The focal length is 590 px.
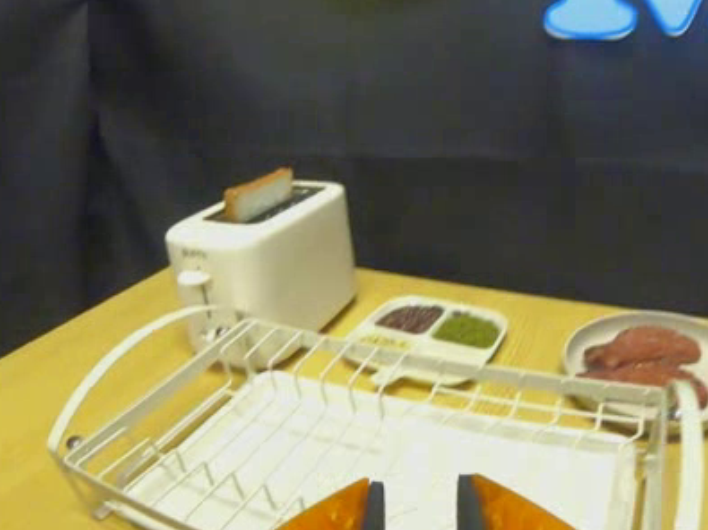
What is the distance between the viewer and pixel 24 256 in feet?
3.041

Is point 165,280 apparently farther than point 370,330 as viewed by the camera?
Yes

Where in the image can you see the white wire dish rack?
[189, 427]

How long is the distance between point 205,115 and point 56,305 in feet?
1.592

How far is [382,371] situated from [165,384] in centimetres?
20.9

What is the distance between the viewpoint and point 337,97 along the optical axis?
80.5 cm

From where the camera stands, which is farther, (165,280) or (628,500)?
(165,280)

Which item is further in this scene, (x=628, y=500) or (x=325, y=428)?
(x=325, y=428)

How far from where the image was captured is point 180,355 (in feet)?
2.161

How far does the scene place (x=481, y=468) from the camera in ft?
1.415

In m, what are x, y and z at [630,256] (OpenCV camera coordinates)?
(0.348, -0.011, 0.685)

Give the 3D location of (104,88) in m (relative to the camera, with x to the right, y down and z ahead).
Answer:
(-0.456, -0.357, 0.949)

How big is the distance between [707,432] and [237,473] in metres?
0.410

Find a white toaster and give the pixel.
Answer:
(264, 256)

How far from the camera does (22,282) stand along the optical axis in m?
0.934

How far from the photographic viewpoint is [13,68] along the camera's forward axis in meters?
0.816

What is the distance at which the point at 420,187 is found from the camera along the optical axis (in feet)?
2.615

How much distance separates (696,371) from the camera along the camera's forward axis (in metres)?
0.523

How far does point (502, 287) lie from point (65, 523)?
0.631m
